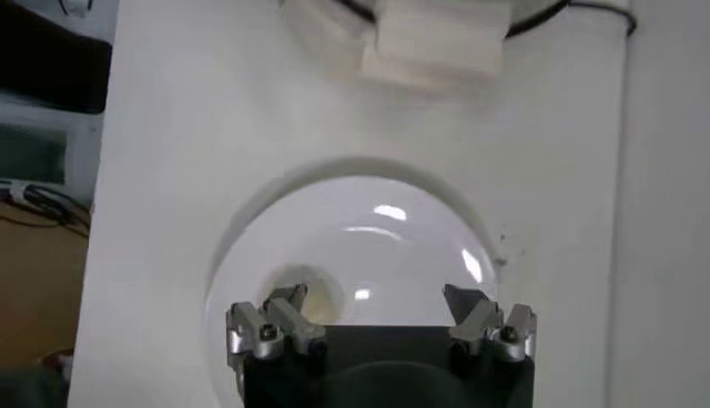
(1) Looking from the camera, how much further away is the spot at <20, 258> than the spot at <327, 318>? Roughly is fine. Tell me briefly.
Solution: by 433 millimeters
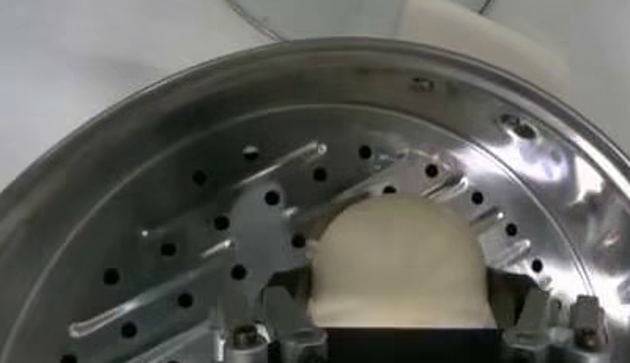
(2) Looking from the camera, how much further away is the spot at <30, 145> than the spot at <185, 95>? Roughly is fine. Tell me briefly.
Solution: by 136 millimeters
